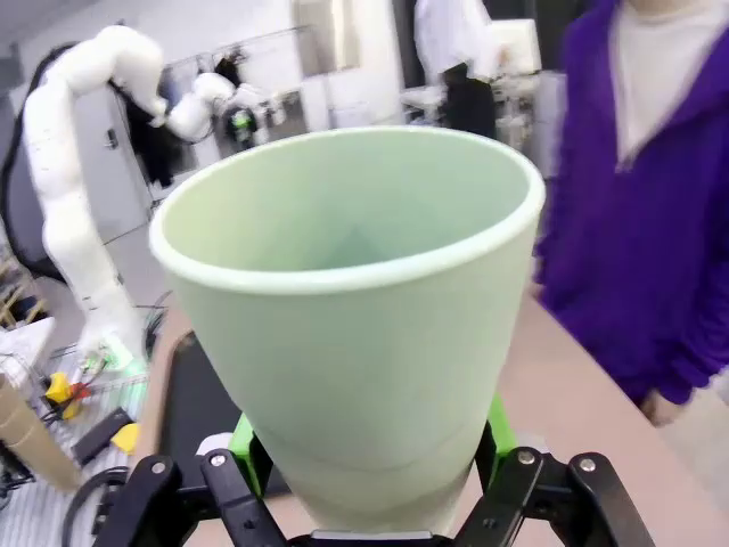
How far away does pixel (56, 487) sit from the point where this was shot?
That's 52.3 cm.
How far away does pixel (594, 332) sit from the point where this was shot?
That's 60.7 cm.
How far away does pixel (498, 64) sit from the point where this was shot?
That's 199.0 cm.
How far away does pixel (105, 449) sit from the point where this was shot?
That's 63.0 cm.
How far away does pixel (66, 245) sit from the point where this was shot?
That's 64.2 cm.
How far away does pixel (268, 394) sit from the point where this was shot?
That's 6.9 cm.
